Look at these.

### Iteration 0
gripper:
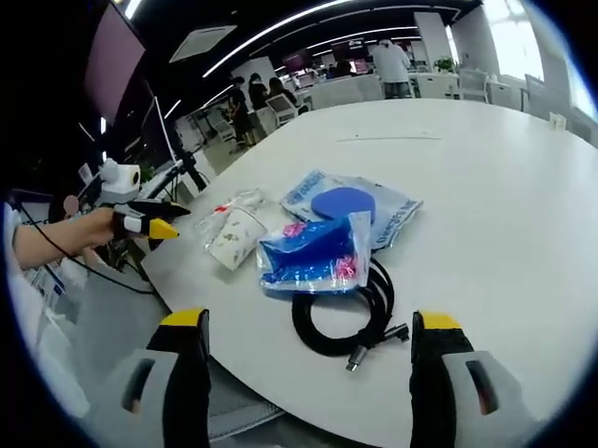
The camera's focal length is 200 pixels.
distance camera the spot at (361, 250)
About 18.8 centimetres.

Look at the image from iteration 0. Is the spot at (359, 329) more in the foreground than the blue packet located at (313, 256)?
Yes

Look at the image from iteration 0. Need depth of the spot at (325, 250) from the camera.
It's roughly 21.3 centimetres from the lens.


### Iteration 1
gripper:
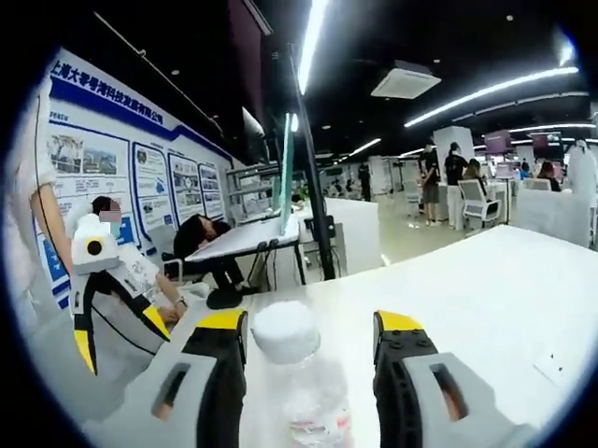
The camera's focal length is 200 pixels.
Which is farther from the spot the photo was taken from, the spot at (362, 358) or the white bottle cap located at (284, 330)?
My answer is the spot at (362, 358).

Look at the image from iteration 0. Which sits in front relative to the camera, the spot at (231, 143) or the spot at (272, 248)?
I'd say the spot at (272, 248).

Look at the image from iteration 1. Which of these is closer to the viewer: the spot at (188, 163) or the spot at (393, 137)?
That's the spot at (188, 163).


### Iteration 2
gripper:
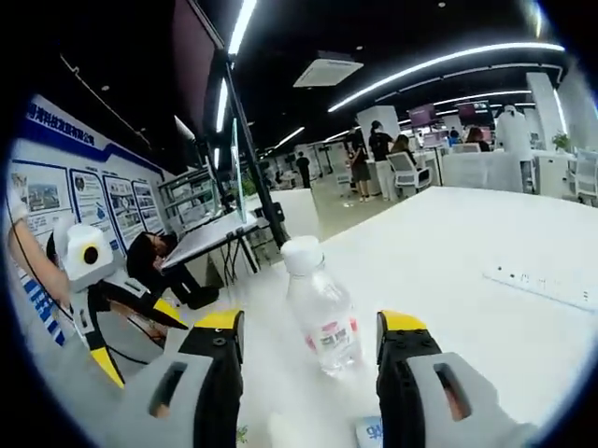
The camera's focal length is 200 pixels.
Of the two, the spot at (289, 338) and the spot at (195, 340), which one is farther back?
The spot at (289, 338) is the farther one.

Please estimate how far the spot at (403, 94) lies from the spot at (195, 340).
My estimate is 588.8 centimetres.

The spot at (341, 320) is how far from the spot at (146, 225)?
I'd say 372.9 centimetres.

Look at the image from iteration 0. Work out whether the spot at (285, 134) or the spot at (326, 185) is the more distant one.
The spot at (285, 134).


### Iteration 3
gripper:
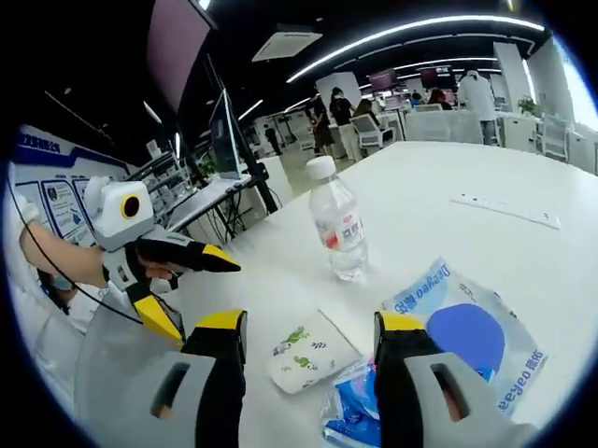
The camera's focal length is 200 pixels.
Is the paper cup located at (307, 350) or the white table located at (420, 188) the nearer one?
The paper cup.

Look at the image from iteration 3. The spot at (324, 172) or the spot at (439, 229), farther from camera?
The spot at (439, 229), I'd say.

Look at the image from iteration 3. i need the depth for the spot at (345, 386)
The spot at (345, 386) sits about 13.1 centimetres away.

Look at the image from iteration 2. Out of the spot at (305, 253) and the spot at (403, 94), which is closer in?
It looks like the spot at (305, 253) is nearer.

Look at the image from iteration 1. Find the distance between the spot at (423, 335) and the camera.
Roughly 7.4 centimetres from the viewpoint.

